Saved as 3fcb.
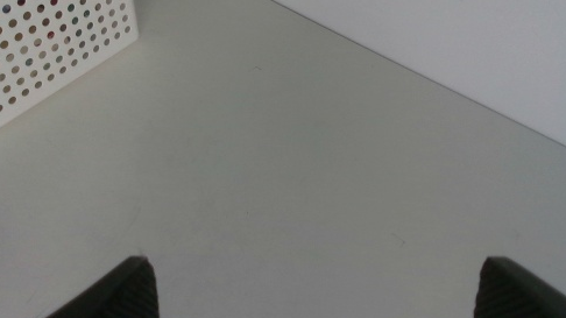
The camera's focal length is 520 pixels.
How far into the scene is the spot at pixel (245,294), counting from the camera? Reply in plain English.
Its depth is about 0.439 m.

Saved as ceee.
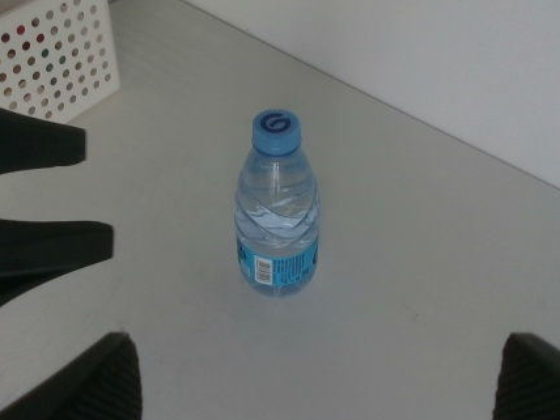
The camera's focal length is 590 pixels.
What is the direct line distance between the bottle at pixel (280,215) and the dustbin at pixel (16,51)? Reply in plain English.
Best guess: 0.288 m.

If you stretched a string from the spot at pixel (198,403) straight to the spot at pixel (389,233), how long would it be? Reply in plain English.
Straight line: 0.224 m.

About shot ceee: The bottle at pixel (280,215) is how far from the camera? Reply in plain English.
0.407 m or so.

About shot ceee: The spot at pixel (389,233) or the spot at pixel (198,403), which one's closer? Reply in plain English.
The spot at pixel (198,403) is nearer the lens.

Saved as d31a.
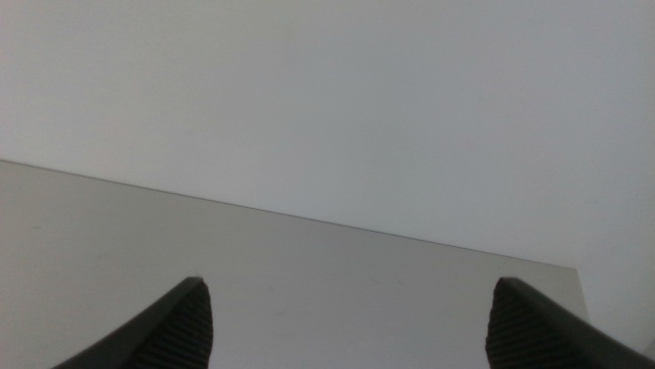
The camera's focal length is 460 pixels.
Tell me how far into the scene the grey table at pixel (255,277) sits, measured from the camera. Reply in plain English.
About 0.577 m from the camera.

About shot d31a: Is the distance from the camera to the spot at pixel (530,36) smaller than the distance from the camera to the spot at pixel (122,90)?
Yes.

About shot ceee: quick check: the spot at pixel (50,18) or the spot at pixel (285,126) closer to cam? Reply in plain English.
The spot at pixel (285,126) is closer to the camera.

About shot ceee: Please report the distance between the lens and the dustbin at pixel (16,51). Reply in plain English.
Around 0.515 m.

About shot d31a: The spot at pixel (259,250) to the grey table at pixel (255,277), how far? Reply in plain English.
I'd say 0.048 m.

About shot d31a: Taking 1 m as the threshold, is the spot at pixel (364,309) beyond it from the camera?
No.

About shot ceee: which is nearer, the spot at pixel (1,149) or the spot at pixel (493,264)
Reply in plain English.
The spot at pixel (1,149), it seems.

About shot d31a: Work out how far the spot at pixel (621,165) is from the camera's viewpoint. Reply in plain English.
It's 0.530 m away.

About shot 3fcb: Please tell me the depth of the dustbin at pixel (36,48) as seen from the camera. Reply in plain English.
Somewhere near 0.526 m.

